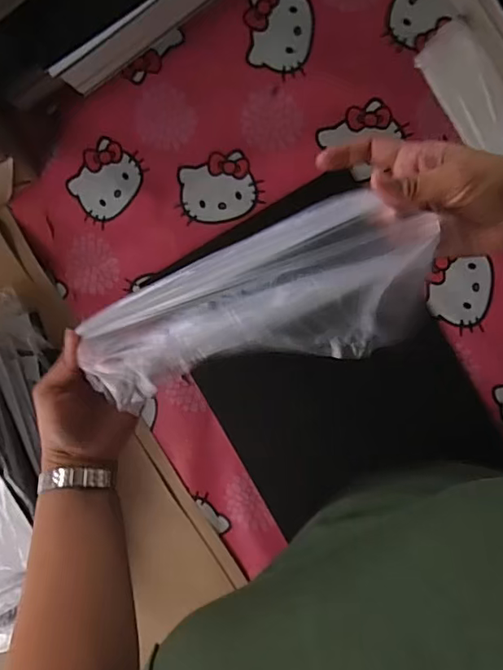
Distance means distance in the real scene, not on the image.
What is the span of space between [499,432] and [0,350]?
529mm

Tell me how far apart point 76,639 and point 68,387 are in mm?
182

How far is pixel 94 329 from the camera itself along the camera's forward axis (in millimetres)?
417

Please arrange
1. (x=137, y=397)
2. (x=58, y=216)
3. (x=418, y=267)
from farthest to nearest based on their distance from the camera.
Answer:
(x=58, y=216)
(x=137, y=397)
(x=418, y=267)

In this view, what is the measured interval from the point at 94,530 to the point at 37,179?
1.250 feet

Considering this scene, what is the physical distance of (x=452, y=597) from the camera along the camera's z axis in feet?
0.659

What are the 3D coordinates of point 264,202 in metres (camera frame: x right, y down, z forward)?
(0.014, -0.138, 0.551)

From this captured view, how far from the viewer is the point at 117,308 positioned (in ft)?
1.357

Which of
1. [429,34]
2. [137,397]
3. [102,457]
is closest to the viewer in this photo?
[137,397]

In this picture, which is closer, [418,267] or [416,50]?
[418,267]

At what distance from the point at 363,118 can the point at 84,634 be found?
51.2 cm

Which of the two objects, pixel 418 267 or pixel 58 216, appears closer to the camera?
pixel 418 267

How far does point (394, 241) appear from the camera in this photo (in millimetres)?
354

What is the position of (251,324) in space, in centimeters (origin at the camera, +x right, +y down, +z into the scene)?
(0.0, -0.7, 35.8)

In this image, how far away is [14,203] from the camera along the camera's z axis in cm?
58.9

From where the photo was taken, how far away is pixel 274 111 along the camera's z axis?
0.545m

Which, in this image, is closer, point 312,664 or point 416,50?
point 312,664

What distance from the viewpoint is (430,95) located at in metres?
0.517

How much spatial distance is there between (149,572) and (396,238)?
1.500ft

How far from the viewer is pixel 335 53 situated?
20.83 inches

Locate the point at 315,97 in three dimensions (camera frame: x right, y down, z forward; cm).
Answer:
(6.4, -24.0, 53.5)

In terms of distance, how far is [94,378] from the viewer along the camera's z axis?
0.397 metres

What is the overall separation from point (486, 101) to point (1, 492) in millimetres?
595
